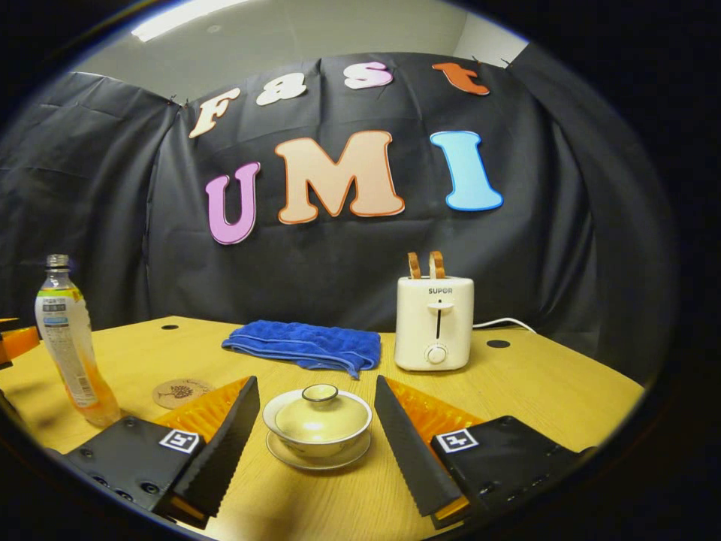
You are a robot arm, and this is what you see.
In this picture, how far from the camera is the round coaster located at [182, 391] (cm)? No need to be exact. approx. 23 centimetres
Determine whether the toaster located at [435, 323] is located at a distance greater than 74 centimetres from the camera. no
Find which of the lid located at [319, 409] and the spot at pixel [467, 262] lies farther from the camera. the spot at pixel [467, 262]
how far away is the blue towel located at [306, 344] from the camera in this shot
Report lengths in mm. approx. 462 millimetres
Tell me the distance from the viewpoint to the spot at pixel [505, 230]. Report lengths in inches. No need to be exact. approx. 26 inches
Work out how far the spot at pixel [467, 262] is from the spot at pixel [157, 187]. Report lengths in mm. approx. 1328 millimetres
